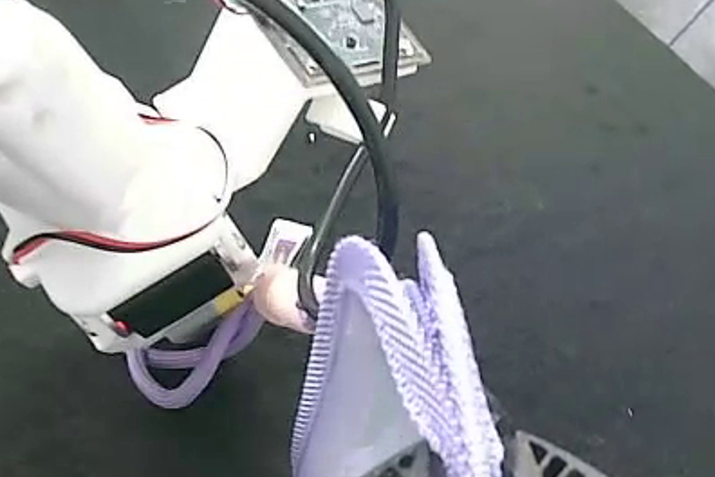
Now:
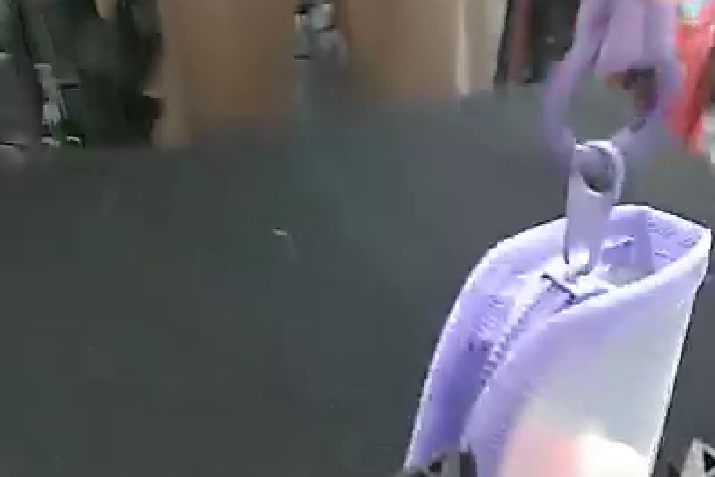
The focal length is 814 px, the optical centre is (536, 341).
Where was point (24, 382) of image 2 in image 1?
out of view
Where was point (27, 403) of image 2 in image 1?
out of view
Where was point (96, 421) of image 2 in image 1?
out of view
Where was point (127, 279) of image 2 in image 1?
out of view
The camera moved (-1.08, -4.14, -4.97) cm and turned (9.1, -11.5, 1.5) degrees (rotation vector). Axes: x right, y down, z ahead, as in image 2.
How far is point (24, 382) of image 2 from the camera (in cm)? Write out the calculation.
Same point in image 1: out of view, so can't triangulate
Estimated depth ≈ 43.0 cm
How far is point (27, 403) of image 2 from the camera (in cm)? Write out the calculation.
Same point in image 1: out of view, so can't triangulate
Estimated depth ≈ 41.9 cm
